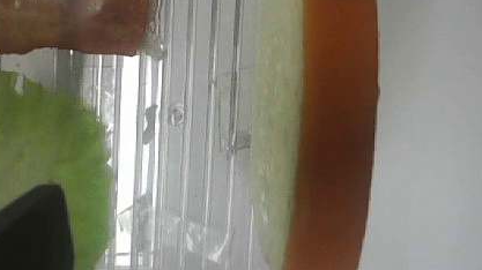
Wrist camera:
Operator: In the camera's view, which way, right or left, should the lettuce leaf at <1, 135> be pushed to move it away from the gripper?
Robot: left
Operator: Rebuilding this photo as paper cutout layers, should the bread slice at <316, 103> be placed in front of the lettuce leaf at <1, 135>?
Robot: yes
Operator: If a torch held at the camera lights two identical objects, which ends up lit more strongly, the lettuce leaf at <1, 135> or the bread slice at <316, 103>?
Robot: the bread slice
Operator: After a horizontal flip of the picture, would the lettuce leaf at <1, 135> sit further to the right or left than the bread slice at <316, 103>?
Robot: right
